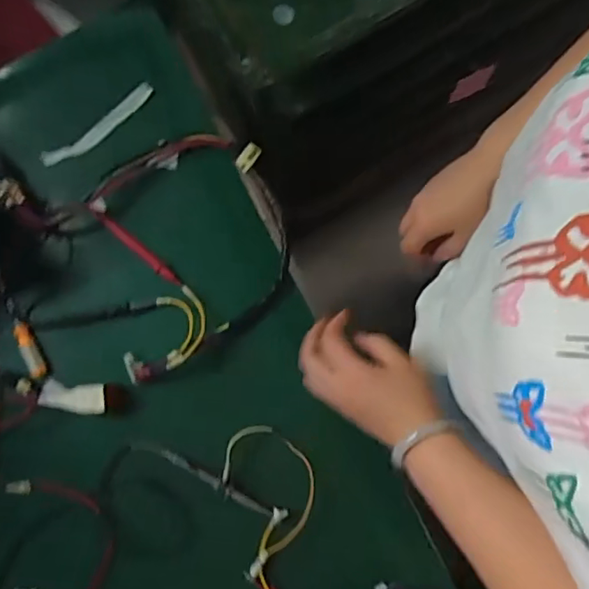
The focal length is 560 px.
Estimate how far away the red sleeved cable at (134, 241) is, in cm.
58.2
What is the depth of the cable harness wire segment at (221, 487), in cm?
57.6
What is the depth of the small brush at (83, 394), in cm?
56.3
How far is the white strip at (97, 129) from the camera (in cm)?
60.4
